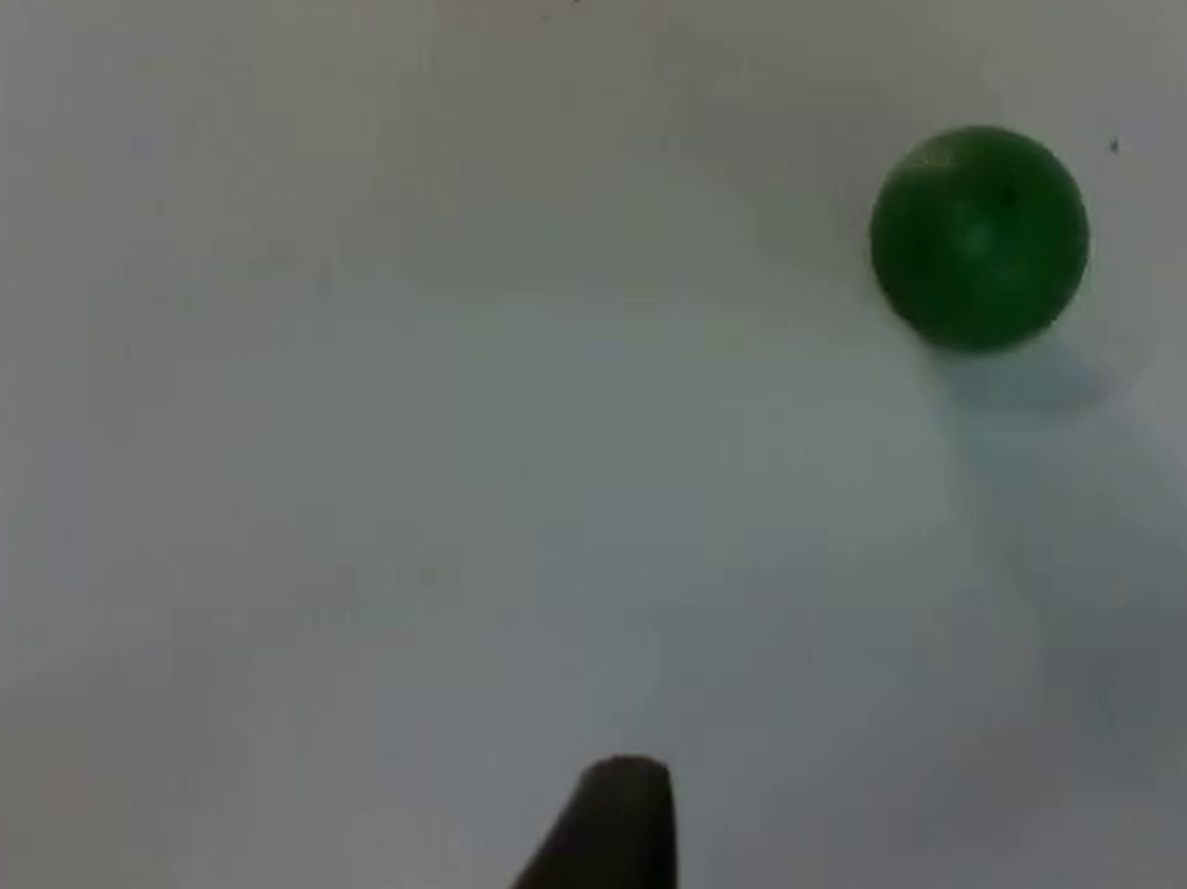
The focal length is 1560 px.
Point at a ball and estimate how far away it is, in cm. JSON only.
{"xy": [978, 236], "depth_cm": 30.6}
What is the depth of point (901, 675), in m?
0.302
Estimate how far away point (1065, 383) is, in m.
0.334
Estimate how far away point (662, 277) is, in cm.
33.5
